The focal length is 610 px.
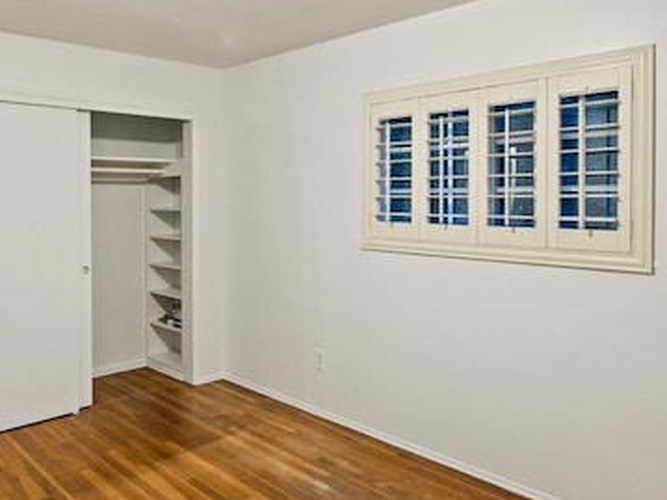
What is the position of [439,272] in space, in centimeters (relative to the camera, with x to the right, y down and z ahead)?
(58, 13, 347)

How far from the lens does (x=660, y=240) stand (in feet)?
8.77

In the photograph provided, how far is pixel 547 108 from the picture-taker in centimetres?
300

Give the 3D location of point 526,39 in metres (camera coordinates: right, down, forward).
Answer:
(0.92, -1.01, 3.09)

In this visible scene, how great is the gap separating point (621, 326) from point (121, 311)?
3.90 metres

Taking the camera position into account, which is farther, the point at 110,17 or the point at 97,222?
the point at 97,222

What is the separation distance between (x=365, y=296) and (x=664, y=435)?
69.3 inches

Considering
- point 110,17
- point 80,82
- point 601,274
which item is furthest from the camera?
point 80,82

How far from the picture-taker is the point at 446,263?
343cm

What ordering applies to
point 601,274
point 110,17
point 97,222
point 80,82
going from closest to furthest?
point 601,274 → point 110,17 → point 80,82 → point 97,222

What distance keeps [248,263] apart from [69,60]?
188 cm

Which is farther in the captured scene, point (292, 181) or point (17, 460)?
point (292, 181)

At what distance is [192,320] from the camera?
4768 millimetres

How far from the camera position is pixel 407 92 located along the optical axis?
140 inches

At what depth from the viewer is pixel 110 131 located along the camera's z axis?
481 centimetres

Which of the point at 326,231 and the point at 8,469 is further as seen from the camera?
the point at 326,231

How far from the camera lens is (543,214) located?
302 centimetres

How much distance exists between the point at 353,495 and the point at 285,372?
4.98 feet

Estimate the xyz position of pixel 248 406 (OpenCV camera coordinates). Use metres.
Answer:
(-0.62, 1.12, 4.32)

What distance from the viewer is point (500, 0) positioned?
10.4 feet

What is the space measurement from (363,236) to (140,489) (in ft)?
6.36

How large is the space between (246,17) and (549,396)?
2.56 meters

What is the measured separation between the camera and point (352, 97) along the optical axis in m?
3.90
